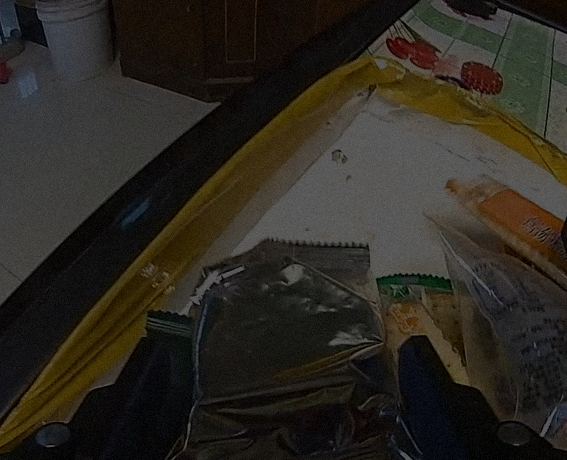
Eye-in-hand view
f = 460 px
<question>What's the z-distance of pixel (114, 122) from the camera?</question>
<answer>Roughly 149.3 cm</answer>
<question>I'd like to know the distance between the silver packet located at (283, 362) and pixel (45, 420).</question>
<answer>Roughly 8.9 cm</answer>
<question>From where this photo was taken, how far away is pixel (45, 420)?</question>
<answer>Roughly 13.1 cm</answer>
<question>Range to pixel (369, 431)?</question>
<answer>Roughly 10.1 cm</answer>
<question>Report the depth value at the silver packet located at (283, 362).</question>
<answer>Roughly 11.3 cm</answer>
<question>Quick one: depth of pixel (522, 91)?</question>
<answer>Roughly 35.5 cm</answer>
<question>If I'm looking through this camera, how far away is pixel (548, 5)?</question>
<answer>Roughly 93.6 cm</answer>
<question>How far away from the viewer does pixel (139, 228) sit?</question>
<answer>Roughly 22.4 cm</answer>
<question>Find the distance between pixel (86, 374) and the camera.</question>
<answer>Roughly 14.6 cm</answer>
